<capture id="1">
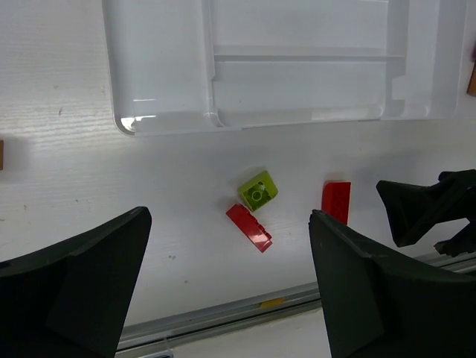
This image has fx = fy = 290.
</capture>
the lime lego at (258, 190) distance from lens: 37.2 cm
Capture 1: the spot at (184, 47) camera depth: 33.4 cm
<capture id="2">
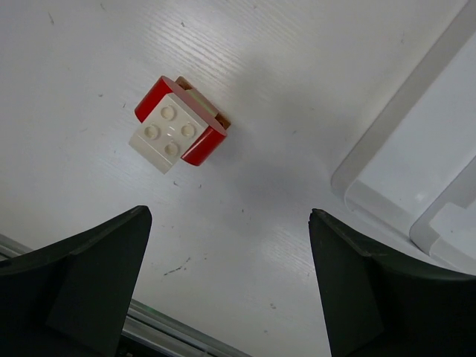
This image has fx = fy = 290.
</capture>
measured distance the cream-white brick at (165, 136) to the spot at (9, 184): 24.0 cm
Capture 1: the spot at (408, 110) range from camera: 44.2 cm
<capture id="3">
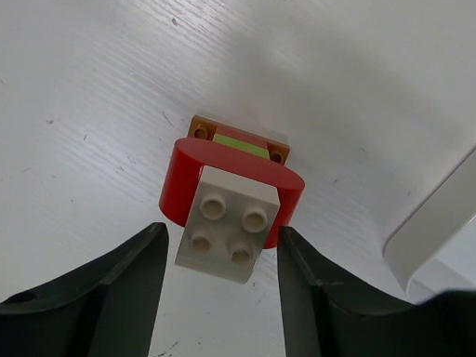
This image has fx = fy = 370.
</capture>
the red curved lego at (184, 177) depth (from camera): 15.1 cm
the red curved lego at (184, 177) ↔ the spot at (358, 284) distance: 8.7 cm
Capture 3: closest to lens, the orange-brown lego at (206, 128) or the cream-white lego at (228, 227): The cream-white lego
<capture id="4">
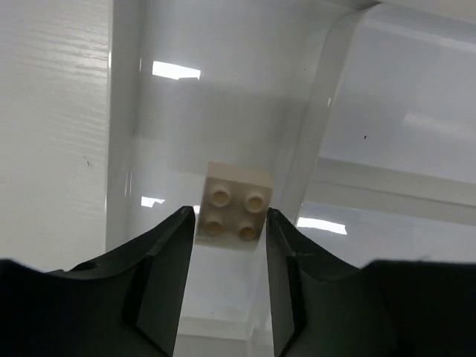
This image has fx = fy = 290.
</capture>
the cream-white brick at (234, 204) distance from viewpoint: 13.5 cm
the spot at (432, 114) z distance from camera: 18.1 cm
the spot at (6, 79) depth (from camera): 16.7 cm
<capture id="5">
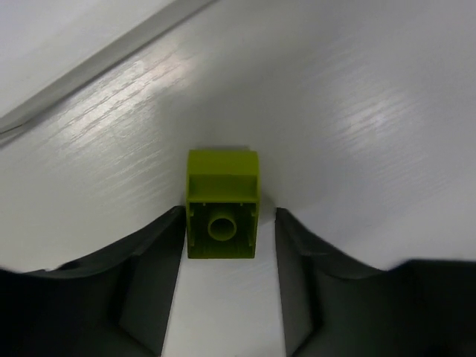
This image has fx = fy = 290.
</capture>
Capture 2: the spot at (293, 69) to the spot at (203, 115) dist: 11.3 cm
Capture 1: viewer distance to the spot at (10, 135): 30.2 cm
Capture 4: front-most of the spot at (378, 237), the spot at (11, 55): The spot at (11, 55)
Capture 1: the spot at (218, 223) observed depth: 38.6 cm
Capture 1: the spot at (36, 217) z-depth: 32.2 cm
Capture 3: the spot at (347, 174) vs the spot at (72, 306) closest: The spot at (72, 306)
